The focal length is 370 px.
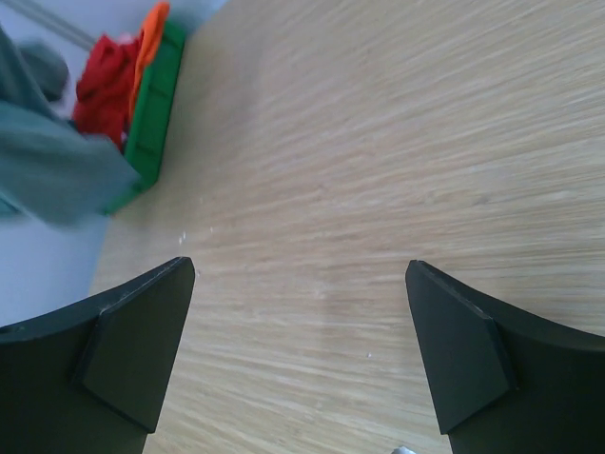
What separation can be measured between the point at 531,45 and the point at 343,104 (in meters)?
0.153

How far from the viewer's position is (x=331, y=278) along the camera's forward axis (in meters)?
0.292

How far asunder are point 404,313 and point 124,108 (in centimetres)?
58.8

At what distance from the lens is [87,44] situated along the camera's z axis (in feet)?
2.685

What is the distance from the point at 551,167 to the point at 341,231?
0.147 metres

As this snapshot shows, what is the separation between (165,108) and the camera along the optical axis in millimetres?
653

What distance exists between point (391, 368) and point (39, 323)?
0.667ft

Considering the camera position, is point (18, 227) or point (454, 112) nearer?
point (454, 112)

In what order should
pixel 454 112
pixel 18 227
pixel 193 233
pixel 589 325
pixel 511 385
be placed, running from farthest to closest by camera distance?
1. pixel 18 227
2. pixel 193 233
3. pixel 454 112
4. pixel 589 325
5. pixel 511 385

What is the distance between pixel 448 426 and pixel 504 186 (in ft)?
0.519

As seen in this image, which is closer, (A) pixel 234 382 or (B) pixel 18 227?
(A) pixel 234 382

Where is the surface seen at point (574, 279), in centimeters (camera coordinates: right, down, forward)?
(13.5, 2.6, 18.3)

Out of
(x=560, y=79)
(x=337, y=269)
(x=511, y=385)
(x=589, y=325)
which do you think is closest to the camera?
(x=511, y=385)

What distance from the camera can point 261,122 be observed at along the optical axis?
1.423ft

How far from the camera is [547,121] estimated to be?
213 millimetres

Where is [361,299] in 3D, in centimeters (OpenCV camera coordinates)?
(4.2, 5.2, 26.7)

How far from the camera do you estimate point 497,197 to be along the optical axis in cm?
22.0

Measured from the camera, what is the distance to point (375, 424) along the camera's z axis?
0.232 meters

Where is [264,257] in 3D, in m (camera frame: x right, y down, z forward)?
(-0.036, 0.029, 0.357)

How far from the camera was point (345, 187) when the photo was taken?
0.310 meters

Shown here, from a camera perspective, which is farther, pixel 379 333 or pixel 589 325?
pixel 379 333

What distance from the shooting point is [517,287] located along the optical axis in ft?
0.652

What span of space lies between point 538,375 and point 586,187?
16.7 cm
